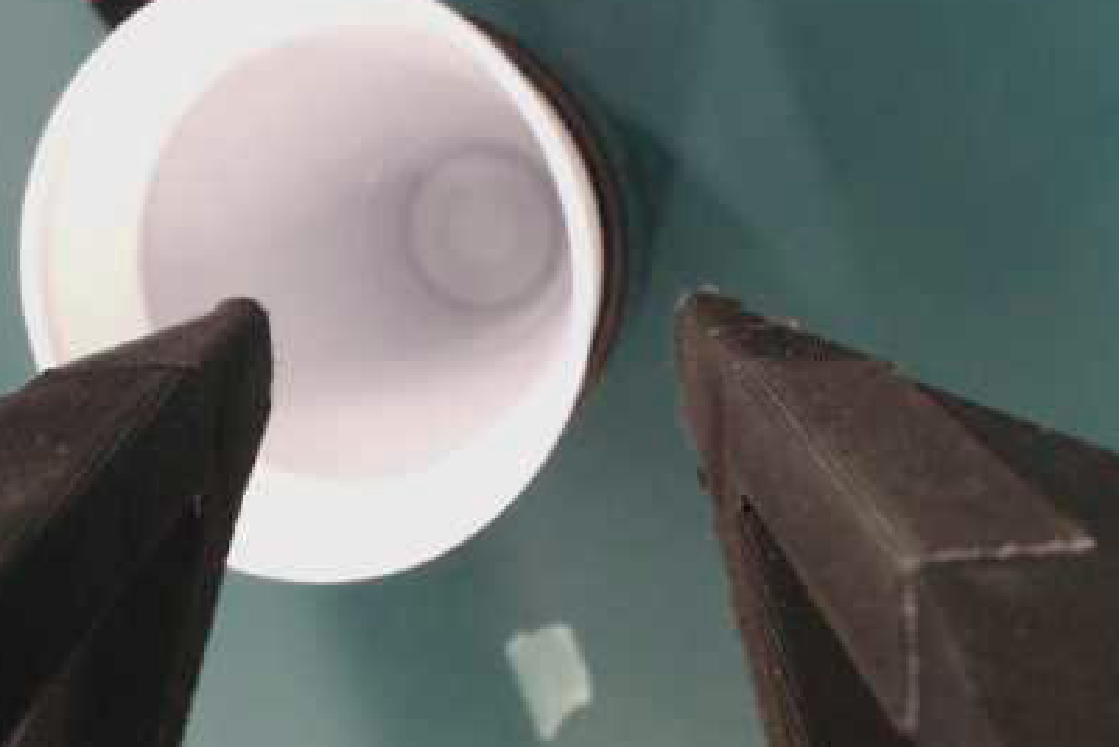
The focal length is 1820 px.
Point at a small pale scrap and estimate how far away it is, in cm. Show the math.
Location: (546, 656)
Edge pixels: (535, 631), (568, 715)
Apparent span = sqrt((568 - 535)**2 + (715 - 631)**2) = 90 px
Real span ~ 1.6 cm
Depth = focal length * real span / apparent span = 1820 * 1.6 / 90 = 32.4 cm
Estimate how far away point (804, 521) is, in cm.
12.0
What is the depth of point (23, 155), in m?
0.331
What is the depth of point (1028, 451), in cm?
11.0
